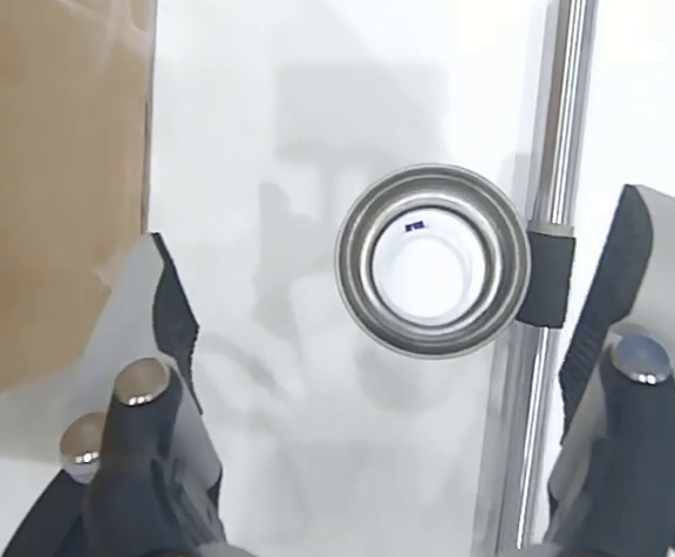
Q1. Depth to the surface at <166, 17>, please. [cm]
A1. The camera is 22.5 centimetres from the surface at <166, 17>.

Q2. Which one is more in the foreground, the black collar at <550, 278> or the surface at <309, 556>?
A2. The black collar at <550, 278> is in front.

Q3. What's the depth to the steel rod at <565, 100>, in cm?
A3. 18.7 centimetres.

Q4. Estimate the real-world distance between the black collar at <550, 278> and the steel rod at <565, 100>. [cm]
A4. Around 6.3 centimetres, point to point.

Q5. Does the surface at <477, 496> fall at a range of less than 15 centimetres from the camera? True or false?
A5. false

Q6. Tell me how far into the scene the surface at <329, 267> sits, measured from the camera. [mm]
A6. 227 millimetres from the camera.

